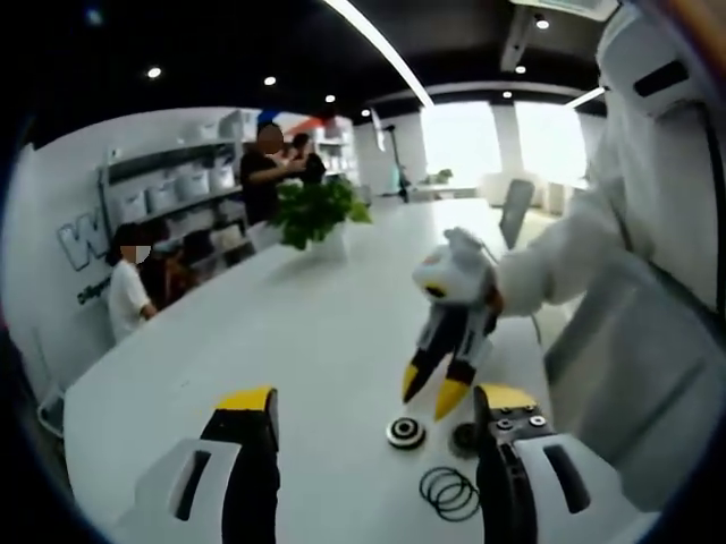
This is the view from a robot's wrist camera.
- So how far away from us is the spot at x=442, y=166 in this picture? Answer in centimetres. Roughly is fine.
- The spot at x=442, y=166 sits about 457 centimetres away.
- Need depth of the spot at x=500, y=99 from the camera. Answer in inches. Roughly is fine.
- The camera is 136 inches from the spot at x=500, y=99.
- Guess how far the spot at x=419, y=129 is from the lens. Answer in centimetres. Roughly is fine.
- Estimated at 448 centimetres.
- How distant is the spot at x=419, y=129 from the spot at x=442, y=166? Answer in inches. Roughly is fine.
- I'd say 39 inches.
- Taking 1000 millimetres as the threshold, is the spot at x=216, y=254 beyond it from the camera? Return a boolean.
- true
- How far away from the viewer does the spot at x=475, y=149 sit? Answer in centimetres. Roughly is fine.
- Around 416 centimetres.
